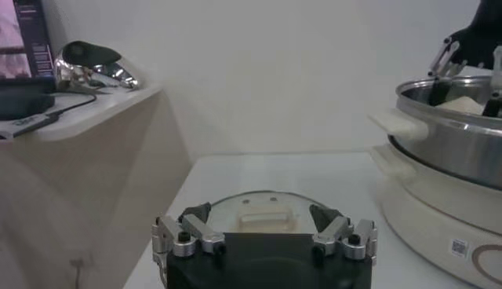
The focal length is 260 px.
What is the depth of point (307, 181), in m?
0.56
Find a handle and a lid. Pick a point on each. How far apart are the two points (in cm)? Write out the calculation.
Handle: pixel (400, 125), depth: about 32.1 cm
Lid: pixel (263, 210), depth: about 38.7 cm
Gap across the image: about 20.8 cm
Depth gap = 38.7 - 32.1 = 6.6 cm
Total distance = sqrt(gap across the image^2 + depth gap^2) = sqrt(20.8^2 + 6.6^2) = 21.8 cm
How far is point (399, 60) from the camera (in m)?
0.58
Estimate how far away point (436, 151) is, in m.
0.30
